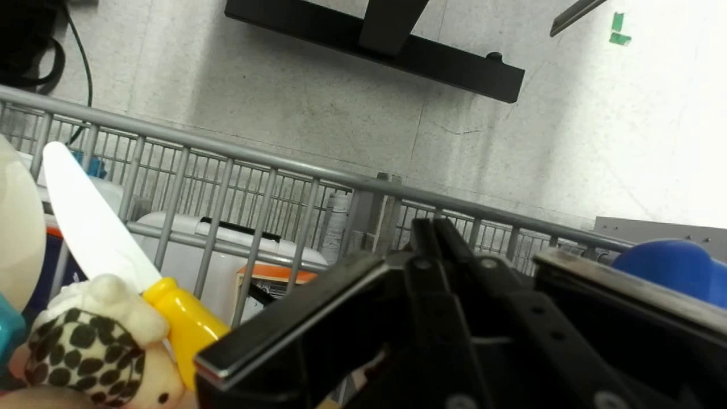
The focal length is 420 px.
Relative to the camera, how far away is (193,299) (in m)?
0.185

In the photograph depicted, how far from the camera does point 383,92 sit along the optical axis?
0.935m

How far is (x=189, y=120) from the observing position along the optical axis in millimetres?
902

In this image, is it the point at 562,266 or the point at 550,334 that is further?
the point at 562,266

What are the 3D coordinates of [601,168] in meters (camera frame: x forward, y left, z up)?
(0.983, -0.564, 0.083)

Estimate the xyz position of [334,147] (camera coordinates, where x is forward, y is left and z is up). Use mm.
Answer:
(927, 63, 127)

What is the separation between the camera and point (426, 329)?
90 mm

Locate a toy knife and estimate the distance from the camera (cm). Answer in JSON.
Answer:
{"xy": [185, 327], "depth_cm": 17.6}

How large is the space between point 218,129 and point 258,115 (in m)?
0.092

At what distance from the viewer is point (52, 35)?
87.5cm

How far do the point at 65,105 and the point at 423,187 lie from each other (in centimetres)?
80.9

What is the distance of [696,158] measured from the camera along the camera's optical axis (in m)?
1.003

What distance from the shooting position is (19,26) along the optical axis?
0.797 m

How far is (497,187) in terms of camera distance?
37.84 inches

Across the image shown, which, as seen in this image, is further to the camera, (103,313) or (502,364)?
(103,313)

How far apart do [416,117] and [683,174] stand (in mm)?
663

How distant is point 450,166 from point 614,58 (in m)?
0.470

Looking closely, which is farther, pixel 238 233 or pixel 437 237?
pixel 238 233
